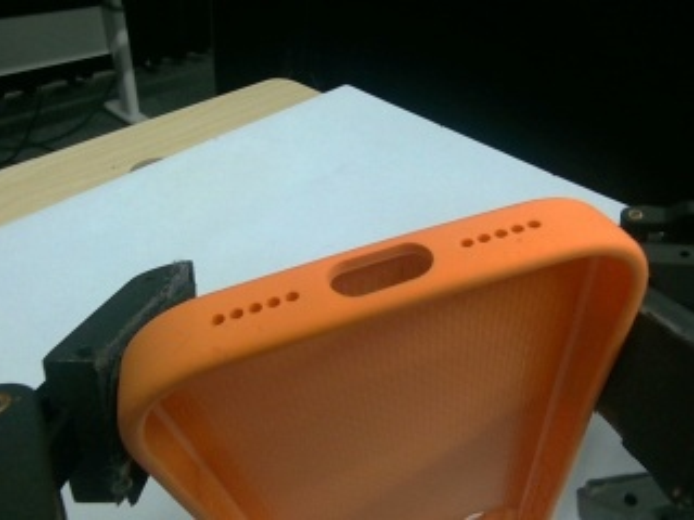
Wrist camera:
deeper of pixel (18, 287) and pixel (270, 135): pixel (270, 135)
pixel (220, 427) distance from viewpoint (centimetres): 8
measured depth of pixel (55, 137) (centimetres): 153
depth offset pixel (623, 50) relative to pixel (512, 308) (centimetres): 69
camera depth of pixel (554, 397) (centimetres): 10
